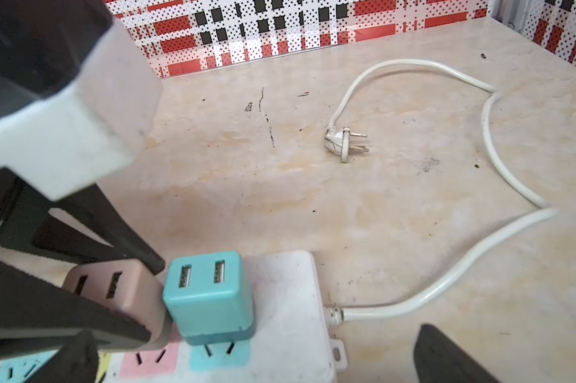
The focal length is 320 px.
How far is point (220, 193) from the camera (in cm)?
32.2
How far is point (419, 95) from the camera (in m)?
0.377
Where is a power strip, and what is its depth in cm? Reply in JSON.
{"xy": [276, 370], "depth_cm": 16.7}
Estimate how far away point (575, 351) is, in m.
0.171
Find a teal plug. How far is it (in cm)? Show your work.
Position in the image: (206, 289)
Edge pixels: (202, 255), (214, 342)
Span in the image = sqrt((214 - 202)^2 + (342 - 255)^2) = 88 px
Real span: about 4.7 cm
Depth = focal length * real span / span in the image = 320 * 4.7 / 88 = 17.1 cm
